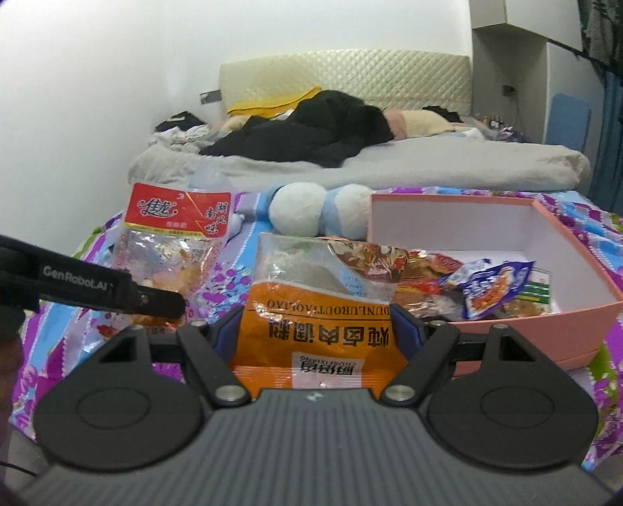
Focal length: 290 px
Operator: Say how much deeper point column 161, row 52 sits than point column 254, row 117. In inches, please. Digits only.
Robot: 21.3
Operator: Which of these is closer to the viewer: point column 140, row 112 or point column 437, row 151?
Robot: point column 437, row 151
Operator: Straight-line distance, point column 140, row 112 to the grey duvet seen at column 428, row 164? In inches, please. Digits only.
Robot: 69.7
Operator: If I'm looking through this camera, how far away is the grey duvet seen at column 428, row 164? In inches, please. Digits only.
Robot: 29.9
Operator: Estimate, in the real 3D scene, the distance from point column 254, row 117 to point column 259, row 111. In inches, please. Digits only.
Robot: 29.8
